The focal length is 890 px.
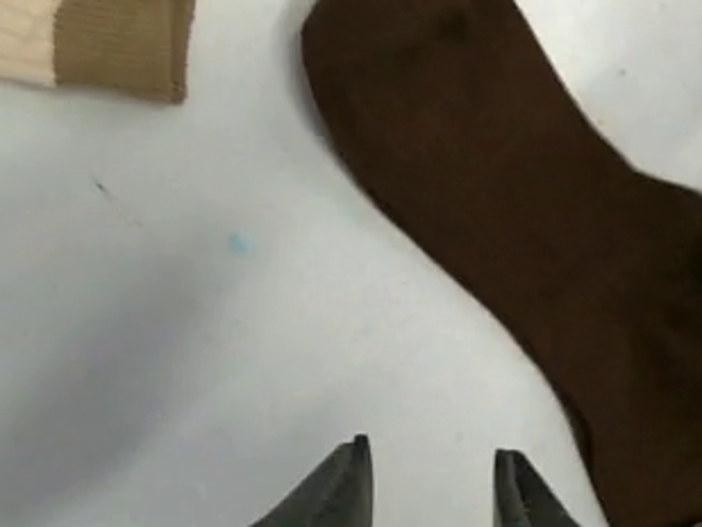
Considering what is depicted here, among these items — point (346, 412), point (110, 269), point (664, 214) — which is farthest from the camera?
point (664, 214)

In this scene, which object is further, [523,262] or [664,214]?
[664,214]

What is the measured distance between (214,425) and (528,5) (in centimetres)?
17.6

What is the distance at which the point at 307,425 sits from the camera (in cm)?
25.8

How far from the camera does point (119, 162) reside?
0.802 feet

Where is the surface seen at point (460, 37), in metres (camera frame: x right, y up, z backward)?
(0.036, 0.072, -0.292)

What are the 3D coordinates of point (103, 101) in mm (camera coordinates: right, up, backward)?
(-63, 41, -244)

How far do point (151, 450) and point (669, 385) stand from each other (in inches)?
7.40

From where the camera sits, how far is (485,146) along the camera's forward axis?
293 millimetres

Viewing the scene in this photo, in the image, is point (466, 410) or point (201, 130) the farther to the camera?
point (466, 410)

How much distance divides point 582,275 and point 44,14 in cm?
18.2

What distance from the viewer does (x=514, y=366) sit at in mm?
292

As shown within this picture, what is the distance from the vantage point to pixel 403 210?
0.278 m

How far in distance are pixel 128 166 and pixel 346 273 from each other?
6.7 centimetres

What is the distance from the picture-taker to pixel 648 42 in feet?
1.090

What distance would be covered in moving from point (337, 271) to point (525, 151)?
8.1 cm

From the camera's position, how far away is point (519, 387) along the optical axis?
0.292m

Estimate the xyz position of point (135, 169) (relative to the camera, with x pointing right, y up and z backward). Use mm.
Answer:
(-56, 24, -246)

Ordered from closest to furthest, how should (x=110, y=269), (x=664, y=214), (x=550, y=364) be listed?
(x=110, y=269) < (x=550, y=364) < (x=664, y=214)

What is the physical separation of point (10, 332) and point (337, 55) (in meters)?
0.118

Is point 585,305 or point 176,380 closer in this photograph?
point 176,380

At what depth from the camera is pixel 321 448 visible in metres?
0.259

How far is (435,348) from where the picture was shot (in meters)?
0.279
